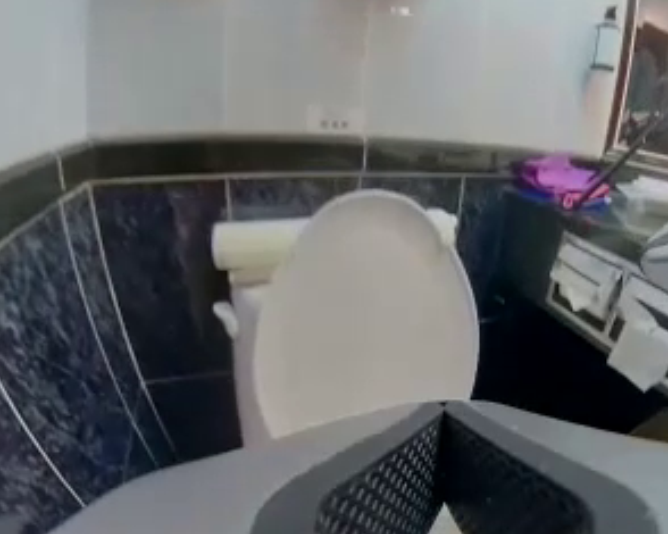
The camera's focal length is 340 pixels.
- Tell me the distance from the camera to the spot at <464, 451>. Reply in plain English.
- The depth at the spot at <464, 451> is 3.6 in.
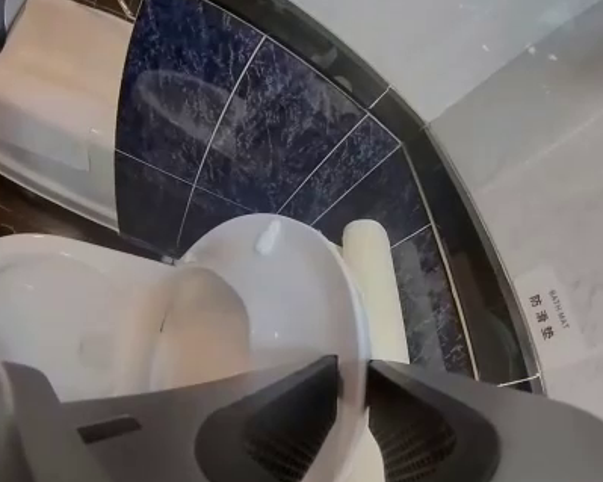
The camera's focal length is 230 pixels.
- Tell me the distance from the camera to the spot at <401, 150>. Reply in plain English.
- The depth at the spot at <401, 150> is 17.3 in.
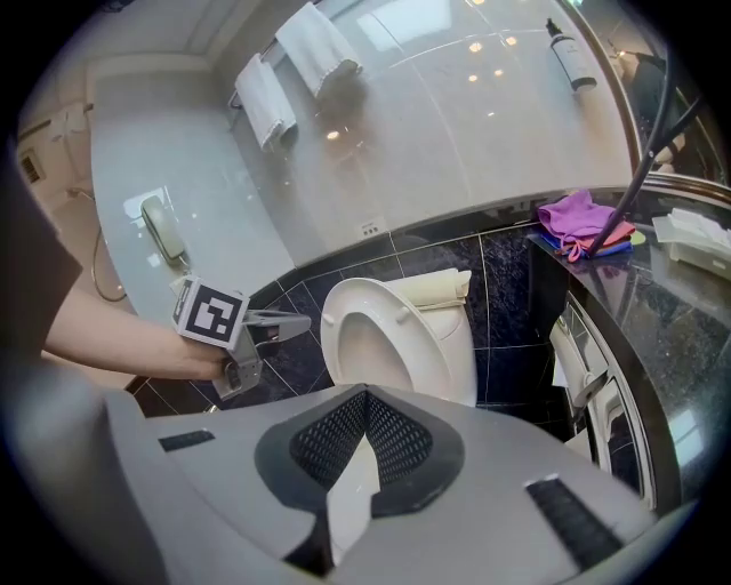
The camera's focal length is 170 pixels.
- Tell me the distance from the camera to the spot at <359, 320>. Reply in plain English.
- The depth at the spot at <359, 320> is 16.2 in.
